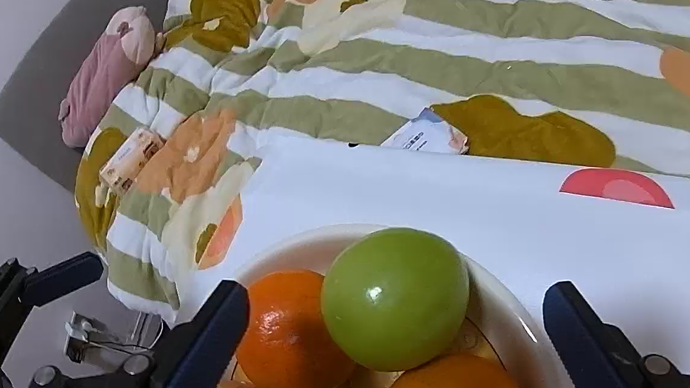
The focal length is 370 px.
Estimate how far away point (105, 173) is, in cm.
60.3
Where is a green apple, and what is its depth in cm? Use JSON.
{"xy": [396, 291], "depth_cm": 11.6}
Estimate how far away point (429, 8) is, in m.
0.57
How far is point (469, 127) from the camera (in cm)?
46.1
